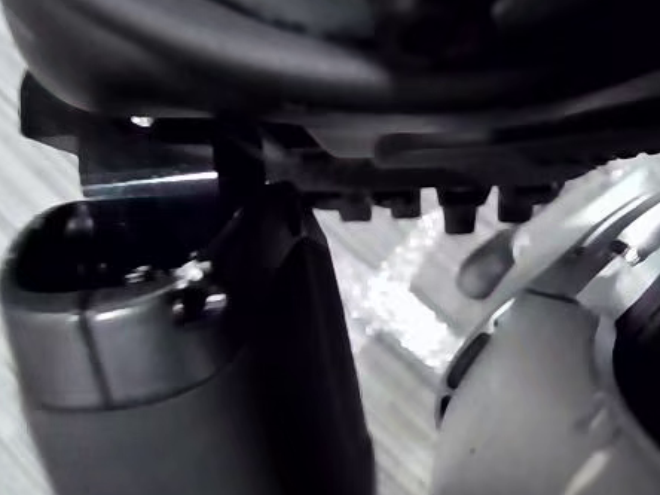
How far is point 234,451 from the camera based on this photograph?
0.195ft

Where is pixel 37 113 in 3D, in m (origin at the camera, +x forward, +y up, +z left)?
(0.072, 0.020, 0.043)

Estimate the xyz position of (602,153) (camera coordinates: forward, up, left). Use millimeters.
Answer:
(70, 15, -45)

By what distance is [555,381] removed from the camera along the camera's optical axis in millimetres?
103

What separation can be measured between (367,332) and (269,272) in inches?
24.33

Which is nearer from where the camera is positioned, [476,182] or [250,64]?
[250,64]

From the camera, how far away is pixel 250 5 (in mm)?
50

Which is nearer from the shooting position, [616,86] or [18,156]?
[616,86]

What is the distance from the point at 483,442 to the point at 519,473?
14mm

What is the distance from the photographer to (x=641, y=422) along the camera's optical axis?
0.278 feet

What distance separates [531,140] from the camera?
6.5 cm

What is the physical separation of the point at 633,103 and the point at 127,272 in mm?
74

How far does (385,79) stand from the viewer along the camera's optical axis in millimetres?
53

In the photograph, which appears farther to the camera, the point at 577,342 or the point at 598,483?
the point at 577,342

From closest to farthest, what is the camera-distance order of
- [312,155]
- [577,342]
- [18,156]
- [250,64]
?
[250,64] < [312,155] < [577,342] < [18,156]

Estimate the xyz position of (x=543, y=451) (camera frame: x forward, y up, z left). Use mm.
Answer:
(90, -43, -45)

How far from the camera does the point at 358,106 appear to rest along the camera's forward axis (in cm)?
5.7

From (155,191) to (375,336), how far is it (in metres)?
0.629

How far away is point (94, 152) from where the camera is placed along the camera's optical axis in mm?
70

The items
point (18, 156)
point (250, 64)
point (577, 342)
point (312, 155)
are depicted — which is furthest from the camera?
point (18, 156)

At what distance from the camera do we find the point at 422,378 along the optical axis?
0.666 meters

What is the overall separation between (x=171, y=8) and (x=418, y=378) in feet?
2.239
